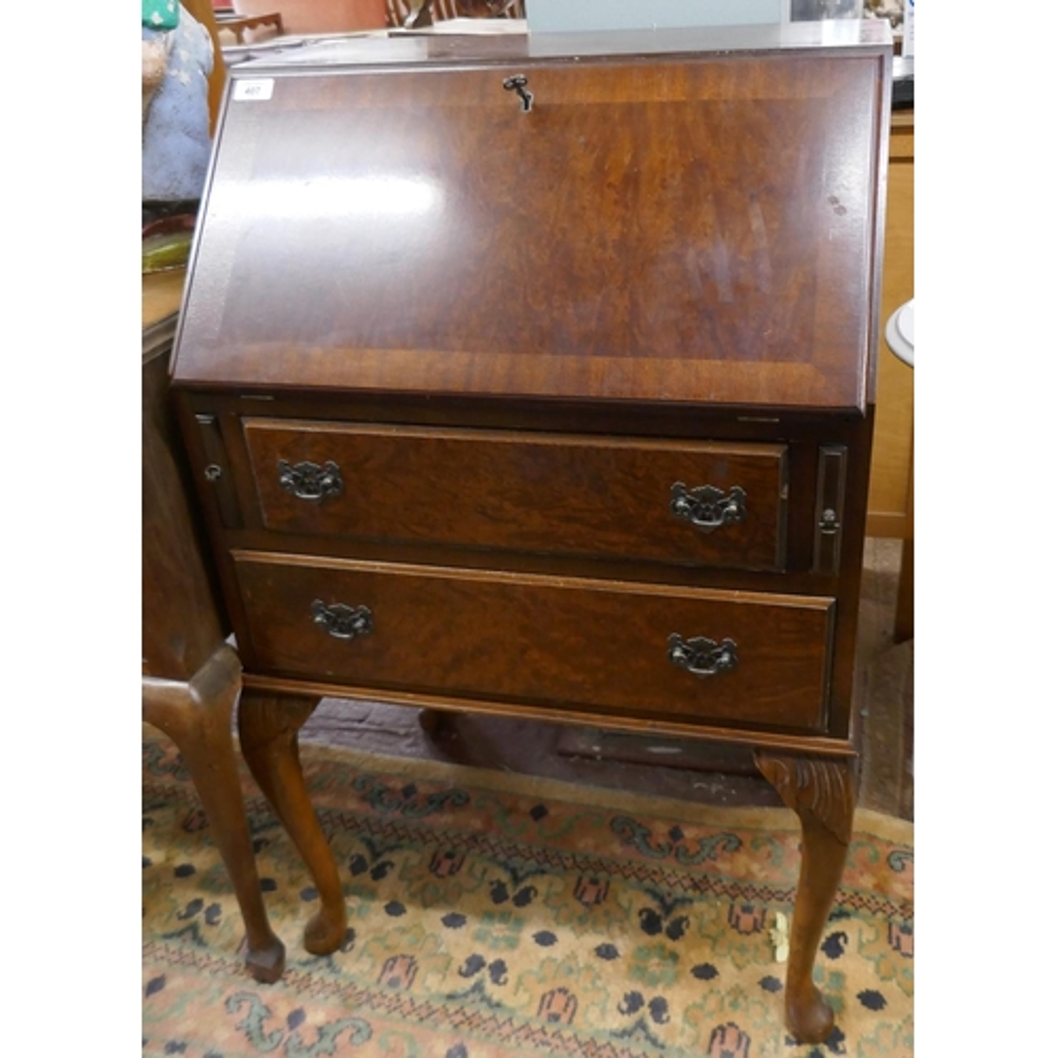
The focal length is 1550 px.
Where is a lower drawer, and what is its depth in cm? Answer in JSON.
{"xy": [542, 637], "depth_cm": 177.5}
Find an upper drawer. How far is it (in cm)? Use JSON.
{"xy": [525, 491], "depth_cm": 168.1}
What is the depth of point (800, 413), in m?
1.55
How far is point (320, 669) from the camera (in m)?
1.90
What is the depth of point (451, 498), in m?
1.71
